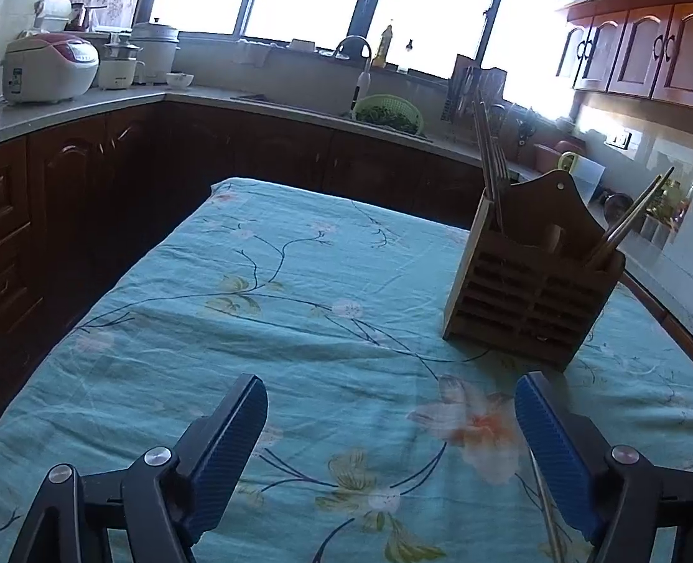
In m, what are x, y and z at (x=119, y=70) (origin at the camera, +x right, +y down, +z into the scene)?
(-0.911, -0.800, 1.132)

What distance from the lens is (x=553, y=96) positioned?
173.5 cm

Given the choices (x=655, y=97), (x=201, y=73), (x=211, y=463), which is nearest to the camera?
(x=211, y=463)

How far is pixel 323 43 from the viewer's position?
5.711ft

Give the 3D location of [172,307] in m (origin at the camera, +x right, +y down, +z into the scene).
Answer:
(-0.149, 0.022, 0.304)

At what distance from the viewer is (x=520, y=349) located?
34.8 cm

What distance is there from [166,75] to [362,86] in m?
0.892

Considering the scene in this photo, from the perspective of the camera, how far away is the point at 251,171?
1364 millimetres

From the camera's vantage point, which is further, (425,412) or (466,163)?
(466,163)

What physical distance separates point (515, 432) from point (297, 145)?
1.253m

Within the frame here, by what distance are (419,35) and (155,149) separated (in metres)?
1.396

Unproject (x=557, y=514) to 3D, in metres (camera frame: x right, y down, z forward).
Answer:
(0.136, 0.159, 0.194)

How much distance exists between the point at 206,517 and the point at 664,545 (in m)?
0.315

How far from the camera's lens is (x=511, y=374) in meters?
0.327

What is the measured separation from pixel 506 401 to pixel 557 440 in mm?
241

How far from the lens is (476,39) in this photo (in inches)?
65.22

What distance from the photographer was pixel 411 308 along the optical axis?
393 mm

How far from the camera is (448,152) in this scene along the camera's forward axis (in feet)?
4.245

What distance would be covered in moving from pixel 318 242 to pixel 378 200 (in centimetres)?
96.6

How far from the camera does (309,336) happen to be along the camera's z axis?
0.318 m

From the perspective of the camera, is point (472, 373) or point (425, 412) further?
point (472, 373)

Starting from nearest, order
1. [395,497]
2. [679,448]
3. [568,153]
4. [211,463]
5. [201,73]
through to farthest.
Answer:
1. [211,463]
2. [395,497]
3. [679,448]
4. [568,153]
5. [201,73]

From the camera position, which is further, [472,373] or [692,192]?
[692,192]
